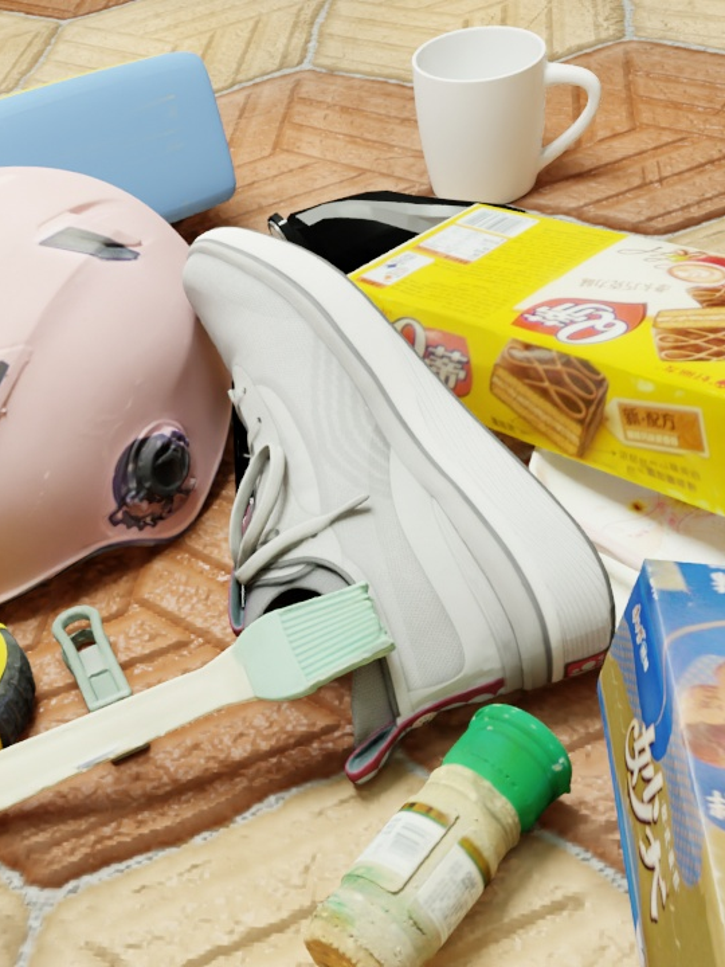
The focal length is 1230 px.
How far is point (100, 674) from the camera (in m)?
0.513
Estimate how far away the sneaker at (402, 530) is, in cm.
52.6
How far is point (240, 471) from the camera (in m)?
0.575
